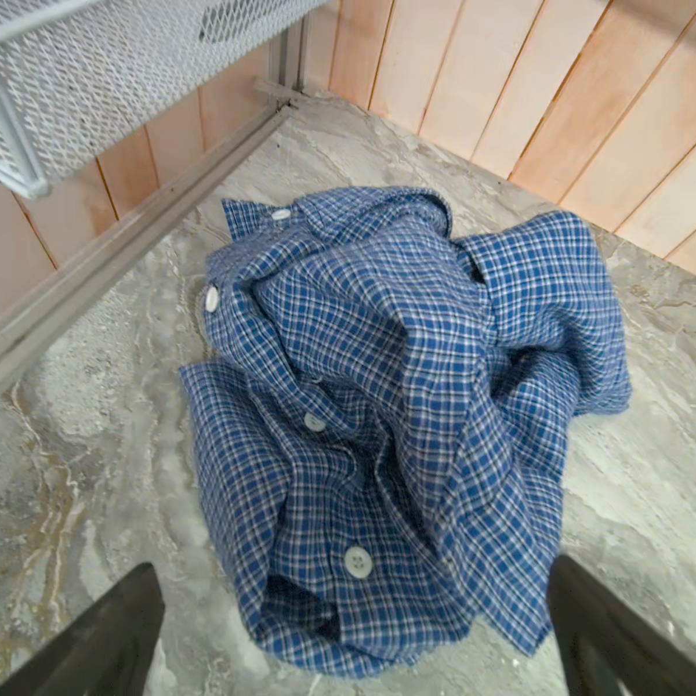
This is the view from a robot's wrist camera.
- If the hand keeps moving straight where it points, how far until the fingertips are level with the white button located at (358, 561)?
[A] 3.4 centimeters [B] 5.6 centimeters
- [B] 5.6 centimeters
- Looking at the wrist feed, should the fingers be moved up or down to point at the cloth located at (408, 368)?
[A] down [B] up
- [B] up
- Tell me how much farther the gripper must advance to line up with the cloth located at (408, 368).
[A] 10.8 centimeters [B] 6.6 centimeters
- [B] 6.6 centimeters
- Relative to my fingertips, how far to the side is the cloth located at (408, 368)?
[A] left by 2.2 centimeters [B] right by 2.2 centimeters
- [B] right by 2.2 centimeters
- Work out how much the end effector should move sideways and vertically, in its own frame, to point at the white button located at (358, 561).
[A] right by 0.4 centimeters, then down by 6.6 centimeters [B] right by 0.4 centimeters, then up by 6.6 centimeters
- [A] right by 0.4 centimeters, then down by 6.6 centimeters
